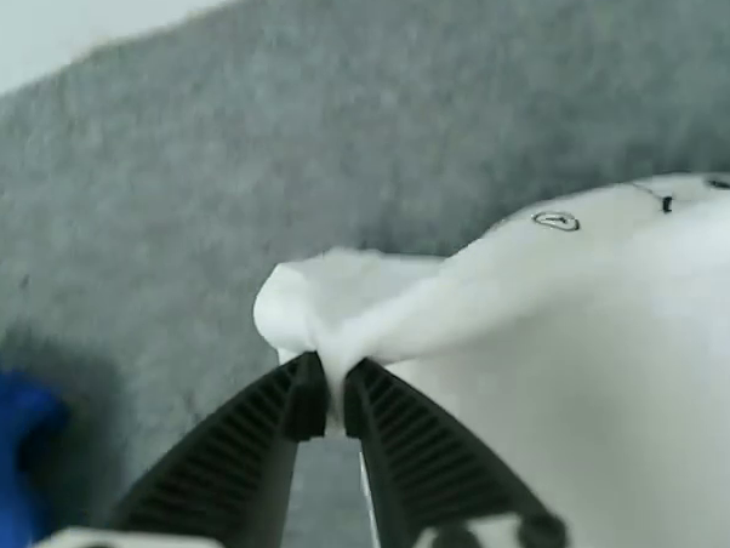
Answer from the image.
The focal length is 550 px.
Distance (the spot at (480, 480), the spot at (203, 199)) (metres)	0.21
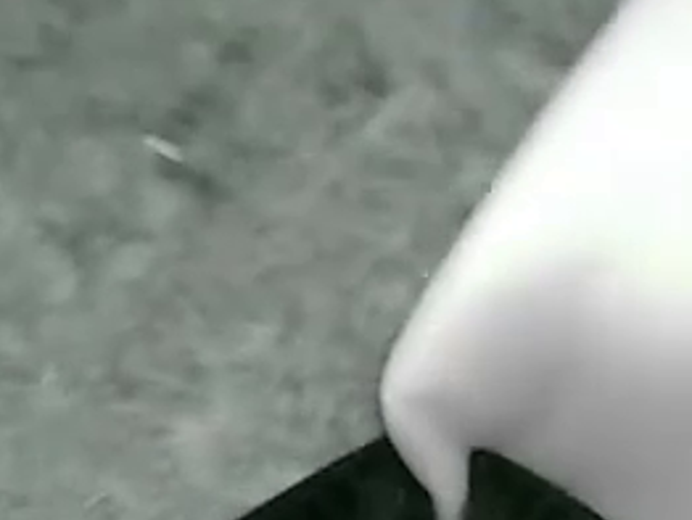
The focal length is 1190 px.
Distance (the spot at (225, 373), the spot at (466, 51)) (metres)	0.04
